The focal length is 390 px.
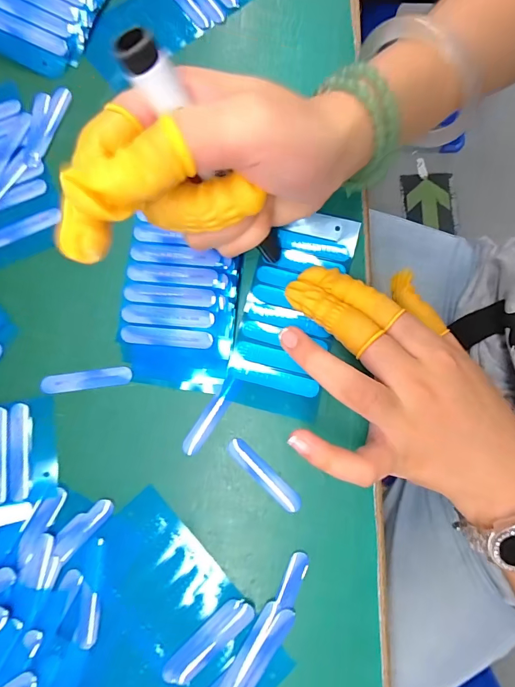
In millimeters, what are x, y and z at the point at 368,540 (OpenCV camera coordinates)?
(62, 107, 216)

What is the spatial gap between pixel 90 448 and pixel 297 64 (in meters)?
0.27

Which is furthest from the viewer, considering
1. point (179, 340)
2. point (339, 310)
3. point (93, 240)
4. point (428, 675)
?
point (428, 675)

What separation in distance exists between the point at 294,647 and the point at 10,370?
0.22m

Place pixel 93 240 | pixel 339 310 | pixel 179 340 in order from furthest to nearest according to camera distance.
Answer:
pixel 179 340, pixel 339 310, pixel 93 240

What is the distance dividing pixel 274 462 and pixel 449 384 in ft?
0.34

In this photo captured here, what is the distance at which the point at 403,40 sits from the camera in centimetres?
17.4

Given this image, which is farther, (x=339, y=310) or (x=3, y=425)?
(x=3, y=425)

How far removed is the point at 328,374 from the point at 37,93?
260 millimetres

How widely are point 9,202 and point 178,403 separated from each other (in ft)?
0.54

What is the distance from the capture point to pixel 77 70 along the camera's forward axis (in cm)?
25.6

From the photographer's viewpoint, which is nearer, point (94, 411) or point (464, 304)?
point (94, 411)

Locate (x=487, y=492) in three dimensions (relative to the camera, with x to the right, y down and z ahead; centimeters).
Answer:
(12.0, 7.6, 19.7)

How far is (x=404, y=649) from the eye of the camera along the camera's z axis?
374 mm

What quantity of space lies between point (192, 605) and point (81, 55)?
343mm

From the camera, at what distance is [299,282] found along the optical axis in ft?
0.72

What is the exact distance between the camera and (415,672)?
1.204 feet

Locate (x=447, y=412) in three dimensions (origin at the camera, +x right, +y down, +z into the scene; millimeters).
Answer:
(95, 34, 188)

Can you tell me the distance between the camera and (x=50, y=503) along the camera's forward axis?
0.754 feet

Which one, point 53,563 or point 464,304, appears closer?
point 53,563

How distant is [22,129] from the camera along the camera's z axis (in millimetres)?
254

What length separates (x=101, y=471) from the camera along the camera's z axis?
0.759ft

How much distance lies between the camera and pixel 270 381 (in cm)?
22.2
